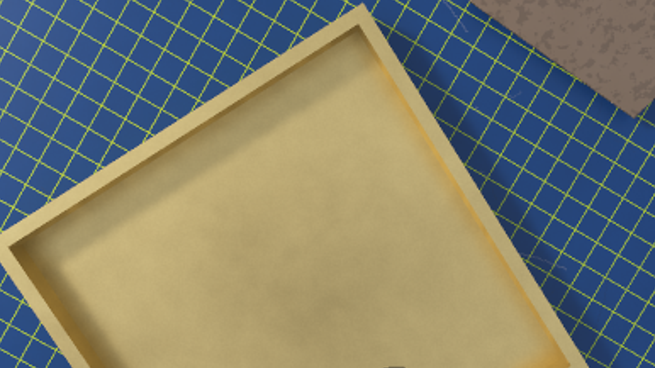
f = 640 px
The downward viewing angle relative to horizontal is 89°.
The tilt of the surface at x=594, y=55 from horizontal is 39°.
